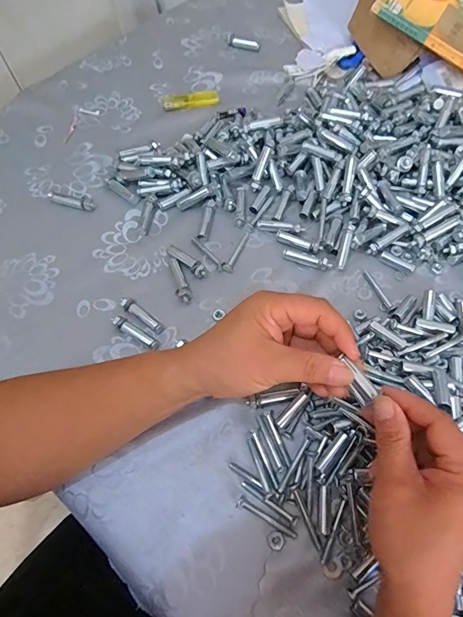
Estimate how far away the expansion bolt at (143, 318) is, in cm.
39.8
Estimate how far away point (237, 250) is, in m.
0.431
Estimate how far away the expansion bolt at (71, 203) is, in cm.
45.7
